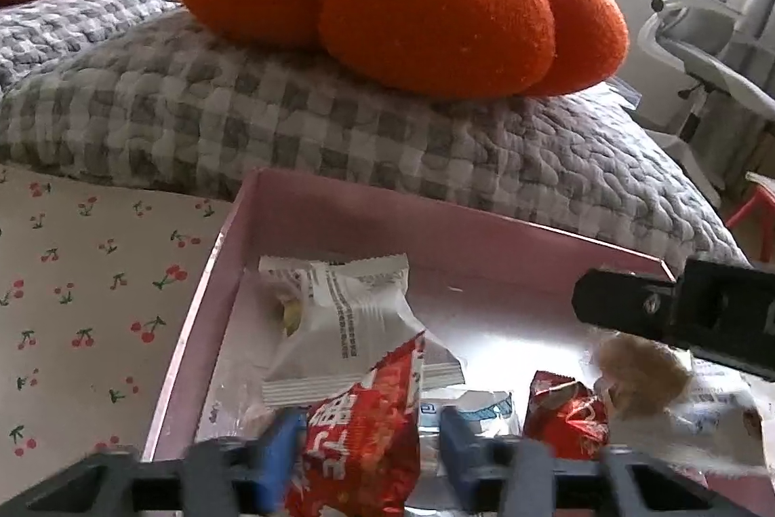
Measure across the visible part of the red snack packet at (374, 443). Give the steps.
Actual size ≈ 3.1 cm
Endpoints: (308, 425), (419, 456)
Size in pixels = √((419 - 308)² + (456 - 425)²) = 115 px
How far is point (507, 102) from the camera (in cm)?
33.9
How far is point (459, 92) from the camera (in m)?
0.276
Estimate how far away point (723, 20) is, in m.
1.356
